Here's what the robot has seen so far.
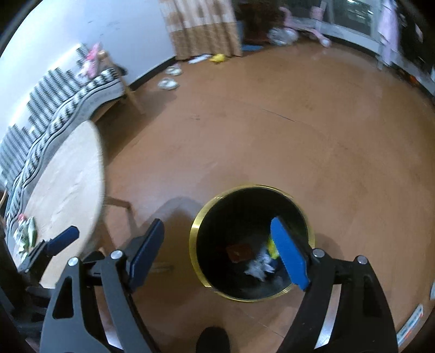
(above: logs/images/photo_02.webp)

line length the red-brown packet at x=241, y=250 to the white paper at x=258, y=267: 7.6 centimeters
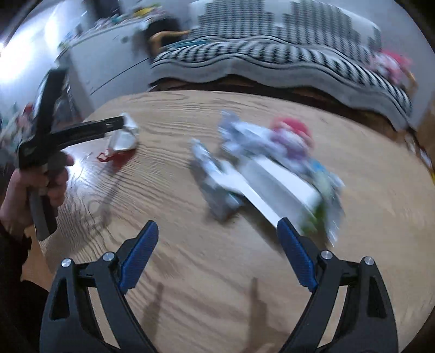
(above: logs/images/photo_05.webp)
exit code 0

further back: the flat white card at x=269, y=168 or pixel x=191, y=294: the flat white card at x=269, y=168
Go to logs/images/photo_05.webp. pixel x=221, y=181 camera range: 17.9 centimeters
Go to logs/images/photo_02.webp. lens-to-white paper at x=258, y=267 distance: 43.8 centimeters
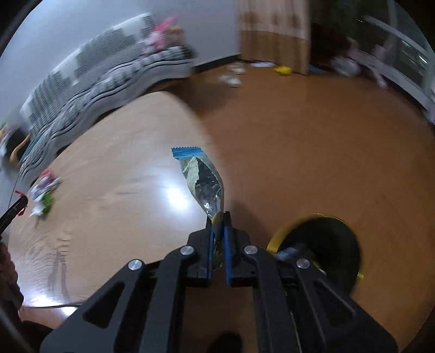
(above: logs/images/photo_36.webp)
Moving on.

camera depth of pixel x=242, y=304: 44.6 centimeters
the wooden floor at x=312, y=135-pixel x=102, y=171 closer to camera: pixel x=102, y=171
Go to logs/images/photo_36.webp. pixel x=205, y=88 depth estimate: 135.0 centimeters
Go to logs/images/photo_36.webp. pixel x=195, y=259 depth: 7.5 centimeters
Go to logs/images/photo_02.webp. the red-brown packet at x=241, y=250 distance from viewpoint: 47.5 centimeters
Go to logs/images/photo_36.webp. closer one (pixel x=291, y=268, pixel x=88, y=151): pixel x=291, y=268
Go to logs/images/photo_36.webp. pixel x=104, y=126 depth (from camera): 40.5 centimeters
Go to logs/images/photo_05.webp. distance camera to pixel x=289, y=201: 15.5 centimeters
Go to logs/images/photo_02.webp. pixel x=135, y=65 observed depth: 143.2 centimeters
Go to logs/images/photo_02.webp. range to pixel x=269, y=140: 73.7 centimeters
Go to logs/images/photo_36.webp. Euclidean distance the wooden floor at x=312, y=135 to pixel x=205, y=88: 101.9 centimeters
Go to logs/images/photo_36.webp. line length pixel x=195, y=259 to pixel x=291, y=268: 4.8 centimeters
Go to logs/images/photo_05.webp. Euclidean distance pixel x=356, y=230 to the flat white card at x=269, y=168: 13.9 centimeters
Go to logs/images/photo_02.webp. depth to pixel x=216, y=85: 111.1 centimeters
